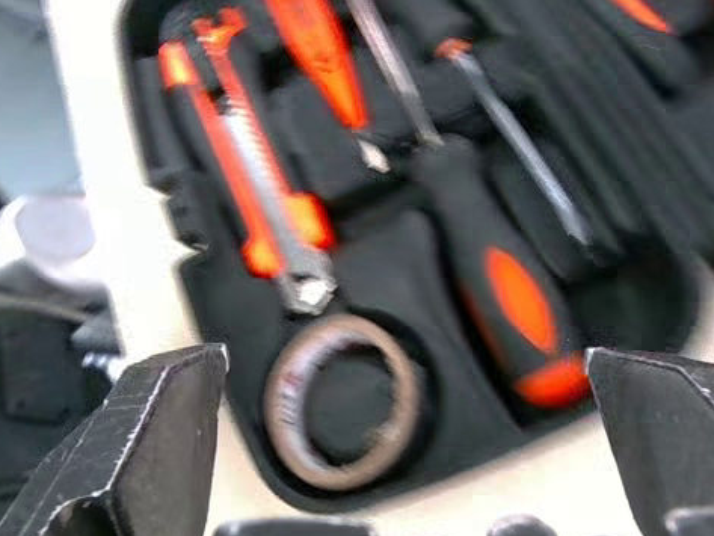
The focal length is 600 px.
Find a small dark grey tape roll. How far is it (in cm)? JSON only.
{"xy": [334, 335], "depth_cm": 18.5}
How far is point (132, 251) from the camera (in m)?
0.25
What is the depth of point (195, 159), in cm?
22.1
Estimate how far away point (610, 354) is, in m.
0.10
